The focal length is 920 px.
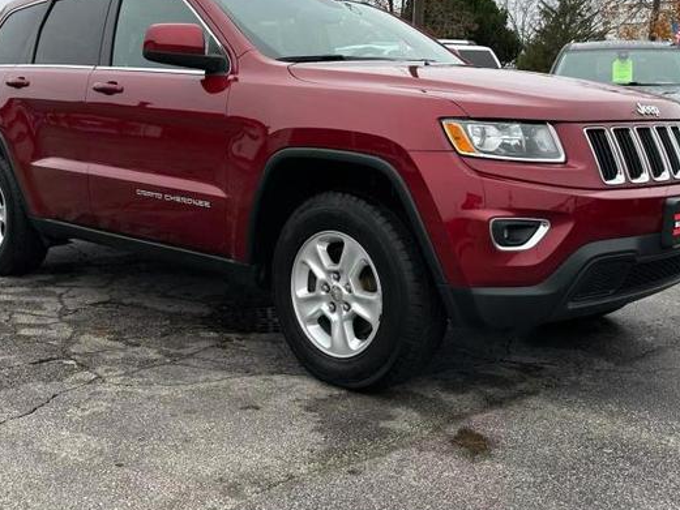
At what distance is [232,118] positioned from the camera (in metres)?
3.93

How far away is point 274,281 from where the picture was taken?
153 inches

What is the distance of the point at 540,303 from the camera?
326 cm

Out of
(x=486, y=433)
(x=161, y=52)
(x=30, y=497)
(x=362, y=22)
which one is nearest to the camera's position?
(x=30, y=497)

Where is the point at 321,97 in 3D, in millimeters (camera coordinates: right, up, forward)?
(-72, 623, 3611)

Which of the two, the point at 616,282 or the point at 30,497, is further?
the point at 616,282

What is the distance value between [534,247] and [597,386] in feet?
2.99

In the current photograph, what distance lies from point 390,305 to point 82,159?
220cm

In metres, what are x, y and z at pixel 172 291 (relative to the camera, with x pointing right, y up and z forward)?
(-0.97, -0.21, 5.40)

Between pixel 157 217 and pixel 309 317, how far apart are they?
1045 mm

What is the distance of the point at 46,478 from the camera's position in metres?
2.94

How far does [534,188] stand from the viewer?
3.20m

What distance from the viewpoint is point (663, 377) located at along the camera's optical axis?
3.96 meters

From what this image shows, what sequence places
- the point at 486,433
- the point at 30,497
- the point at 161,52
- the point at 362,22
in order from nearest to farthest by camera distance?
the point at 30,497 → the point at 486,433 → the point at 161,52 → the point at 362,22

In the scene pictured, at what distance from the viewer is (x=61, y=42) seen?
515cm

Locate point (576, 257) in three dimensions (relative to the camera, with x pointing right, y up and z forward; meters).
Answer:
(0.83, -0.01, 3.25)

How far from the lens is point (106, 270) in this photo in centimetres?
592

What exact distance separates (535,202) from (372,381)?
0.94 metres

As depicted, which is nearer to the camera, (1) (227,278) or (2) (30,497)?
(2) (30,497)

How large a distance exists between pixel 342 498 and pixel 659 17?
99.7 feet

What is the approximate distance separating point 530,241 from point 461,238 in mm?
242

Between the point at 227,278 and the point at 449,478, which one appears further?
the point at 227,278

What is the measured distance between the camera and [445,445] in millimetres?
3218
